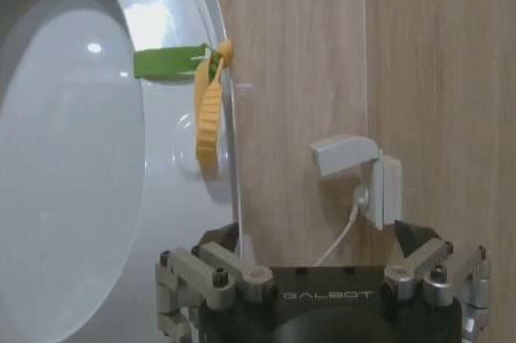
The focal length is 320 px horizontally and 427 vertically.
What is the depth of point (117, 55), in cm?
37.5
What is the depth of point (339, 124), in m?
0.67
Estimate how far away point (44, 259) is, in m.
0.34
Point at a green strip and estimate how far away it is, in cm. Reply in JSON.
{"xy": [167, 60], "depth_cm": 31.6}
